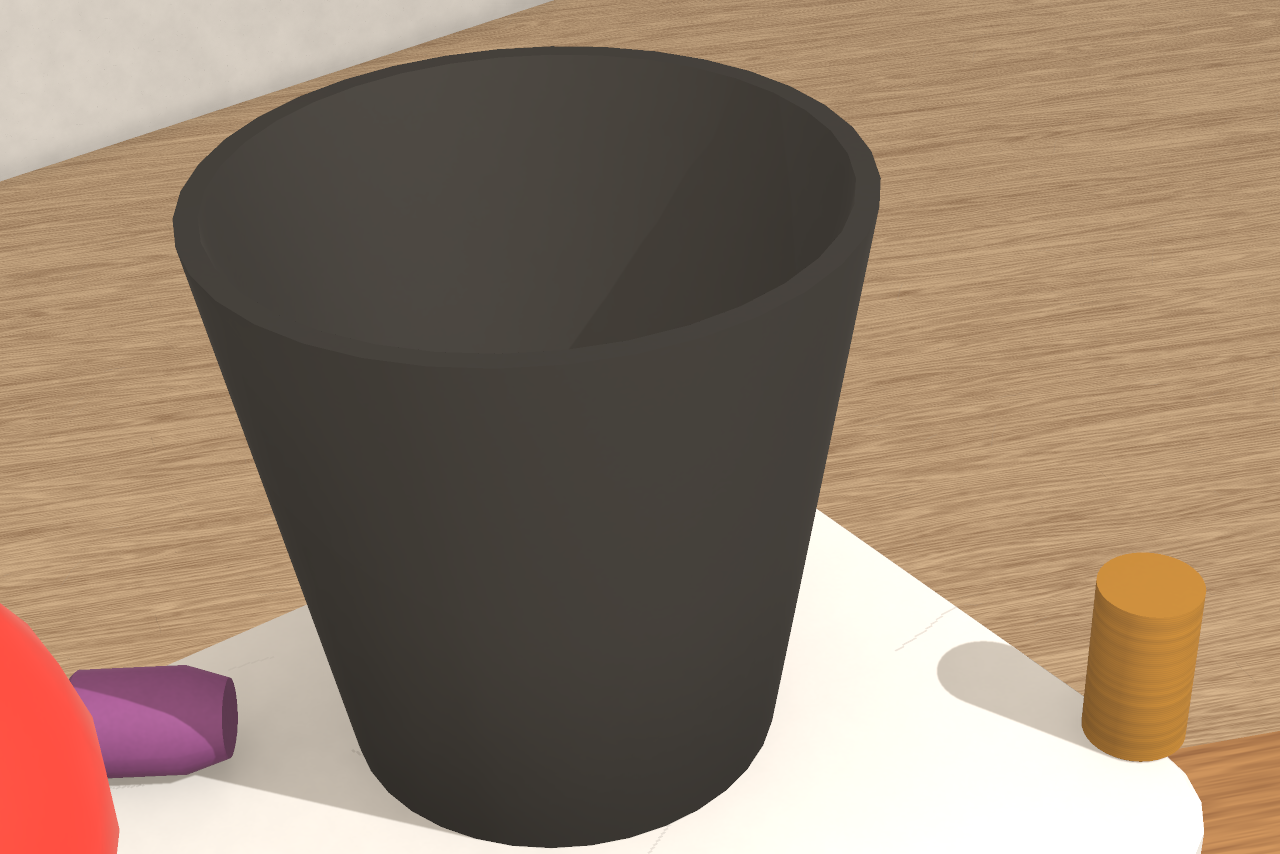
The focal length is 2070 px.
[request] Depth of the cup at (542,499) from the viewer? Give it in cm.
[reply] 23.1 cm
[request] Depth of the cap at (1142,655) from the viewer? Give it in cm.
[reply] 27.3 cm
[request] Depth of point (640,41) from the viewer? Give it in cm.
[reply] 360.1 cm
